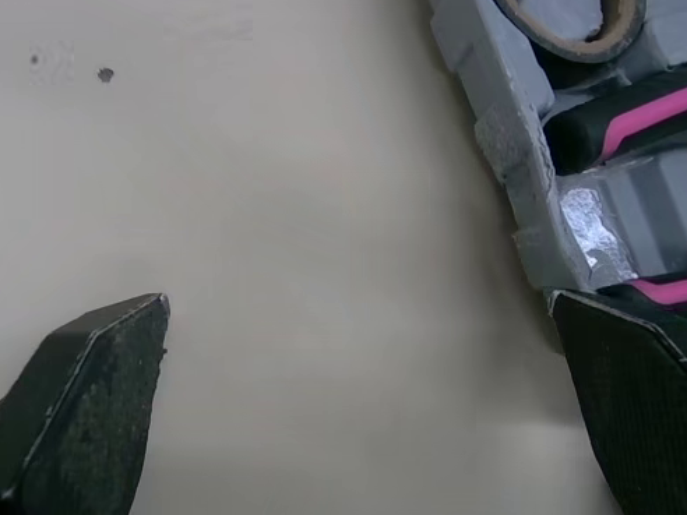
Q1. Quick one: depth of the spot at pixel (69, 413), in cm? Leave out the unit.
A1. 6.2

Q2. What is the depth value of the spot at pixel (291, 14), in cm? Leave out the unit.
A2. 11.6

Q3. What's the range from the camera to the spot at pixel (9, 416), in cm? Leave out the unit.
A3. 6.0

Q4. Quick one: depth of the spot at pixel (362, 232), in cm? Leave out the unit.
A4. 10.9

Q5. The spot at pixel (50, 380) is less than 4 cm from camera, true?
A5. No.

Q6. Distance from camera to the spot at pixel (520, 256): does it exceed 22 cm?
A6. No.

